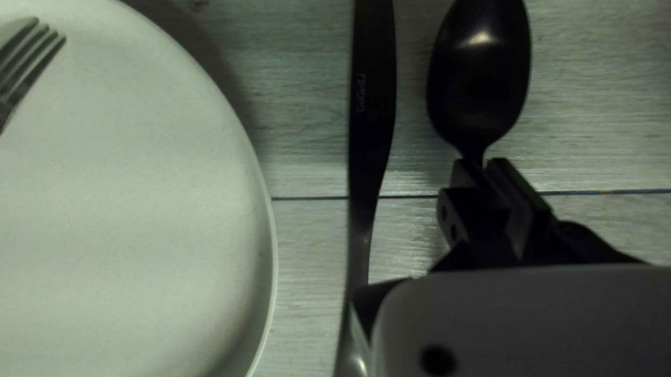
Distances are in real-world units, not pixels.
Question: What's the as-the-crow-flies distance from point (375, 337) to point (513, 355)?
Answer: 2.6 centimeters

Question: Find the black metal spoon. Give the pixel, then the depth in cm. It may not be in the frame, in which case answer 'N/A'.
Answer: (479, 77), 14.8 centimeters

